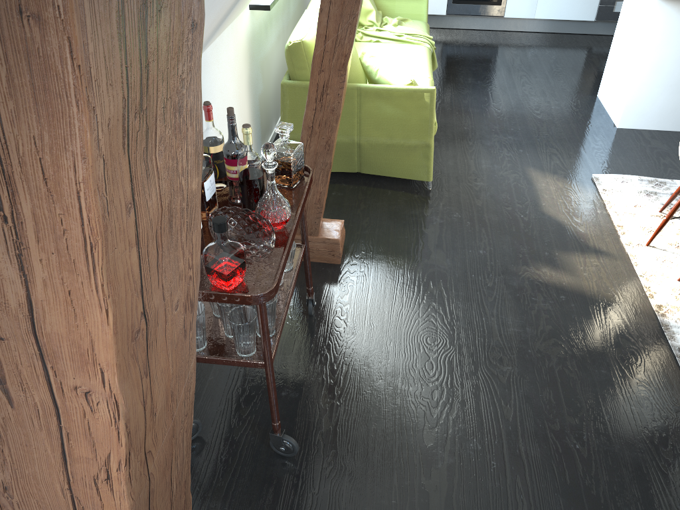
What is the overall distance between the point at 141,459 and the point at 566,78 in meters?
5.33

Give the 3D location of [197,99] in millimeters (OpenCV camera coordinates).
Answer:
(-87, -96, 361)

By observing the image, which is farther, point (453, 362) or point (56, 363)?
point (453, 362)

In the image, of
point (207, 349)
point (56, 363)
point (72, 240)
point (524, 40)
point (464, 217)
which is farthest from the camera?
point (524, 40)

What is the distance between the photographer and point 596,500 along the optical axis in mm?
1900

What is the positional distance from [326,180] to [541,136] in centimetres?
211

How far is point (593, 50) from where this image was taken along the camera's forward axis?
18.5 feet

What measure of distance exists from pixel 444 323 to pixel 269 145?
124 centimetres

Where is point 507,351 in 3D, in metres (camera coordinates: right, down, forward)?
(0.69, 0.40, 2.43)

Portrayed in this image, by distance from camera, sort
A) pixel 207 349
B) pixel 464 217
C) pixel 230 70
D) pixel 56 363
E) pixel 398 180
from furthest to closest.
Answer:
1. pixel 398 180
2. pixel 464 217
3. pixel 230 70
4. pixel 207 349
5. pixel 56 363

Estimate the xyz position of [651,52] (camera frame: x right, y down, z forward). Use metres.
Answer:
(2.06, -1.33, 3.89)

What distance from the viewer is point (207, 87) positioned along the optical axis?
2614 mm

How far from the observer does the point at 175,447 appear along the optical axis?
0.49m

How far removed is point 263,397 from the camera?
2227 millimetres

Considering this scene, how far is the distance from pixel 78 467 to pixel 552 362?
228cm

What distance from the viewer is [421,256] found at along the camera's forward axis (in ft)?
9.68

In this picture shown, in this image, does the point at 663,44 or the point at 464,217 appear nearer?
the point at 464,217

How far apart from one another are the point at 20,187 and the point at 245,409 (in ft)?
6.68

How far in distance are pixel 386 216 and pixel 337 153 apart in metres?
0.51

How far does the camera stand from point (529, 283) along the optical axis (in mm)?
2790

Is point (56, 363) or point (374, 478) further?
point (374, 478)

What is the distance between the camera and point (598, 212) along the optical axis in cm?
330

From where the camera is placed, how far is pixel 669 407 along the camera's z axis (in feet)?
7.23
